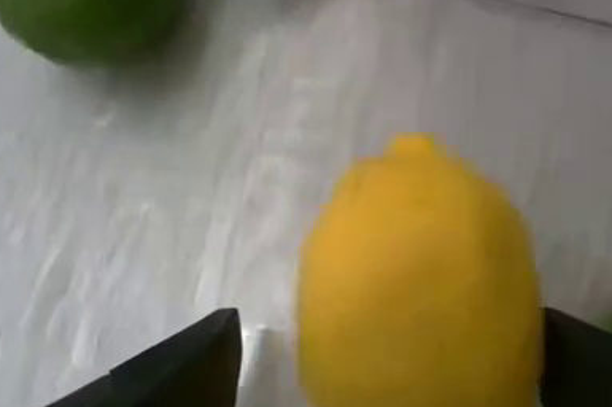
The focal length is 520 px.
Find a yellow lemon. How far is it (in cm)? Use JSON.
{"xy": [420, 312], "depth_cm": 8.3}
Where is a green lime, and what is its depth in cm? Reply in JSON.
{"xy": [85, 0], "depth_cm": 12.2}
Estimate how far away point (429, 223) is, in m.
0.09
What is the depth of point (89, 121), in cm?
14.8
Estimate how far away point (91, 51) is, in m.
0.13
